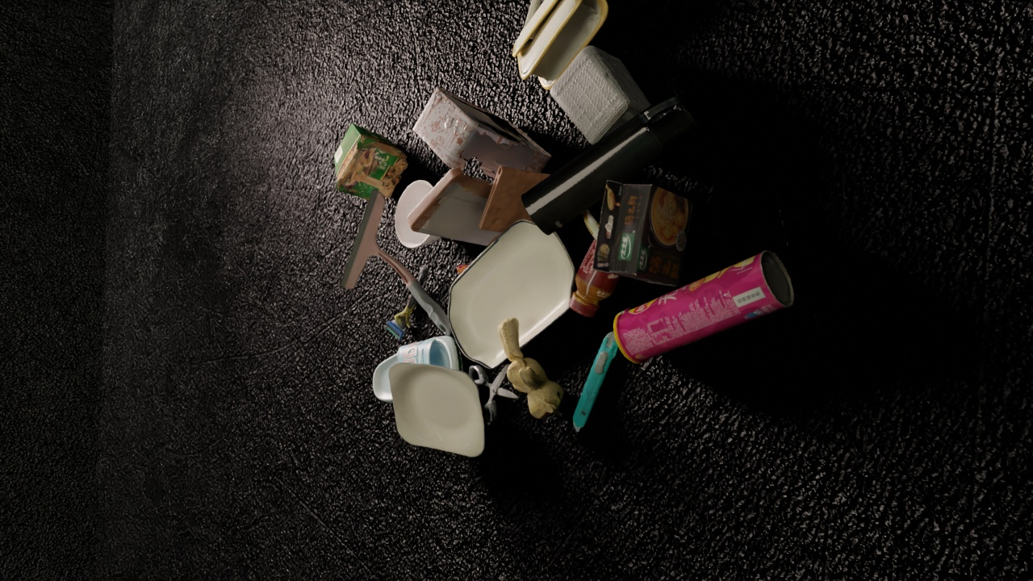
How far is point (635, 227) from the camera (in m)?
0.900
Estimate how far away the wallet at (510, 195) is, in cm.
109.2
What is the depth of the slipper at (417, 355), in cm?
127.2
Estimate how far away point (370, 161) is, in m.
1.363
